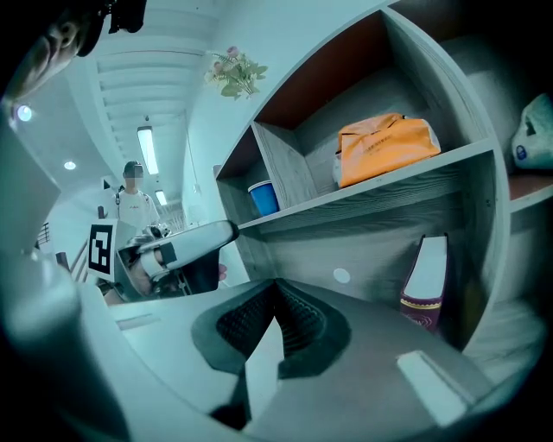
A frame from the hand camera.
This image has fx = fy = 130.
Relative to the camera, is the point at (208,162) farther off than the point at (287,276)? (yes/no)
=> Yes.
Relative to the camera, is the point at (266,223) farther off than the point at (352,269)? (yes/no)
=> Yes.
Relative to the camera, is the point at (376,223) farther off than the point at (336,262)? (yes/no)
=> No.
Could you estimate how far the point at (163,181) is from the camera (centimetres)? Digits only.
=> 266.1
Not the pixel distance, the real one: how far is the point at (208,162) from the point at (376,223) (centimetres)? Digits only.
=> 108.9
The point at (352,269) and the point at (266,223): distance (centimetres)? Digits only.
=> 33.0
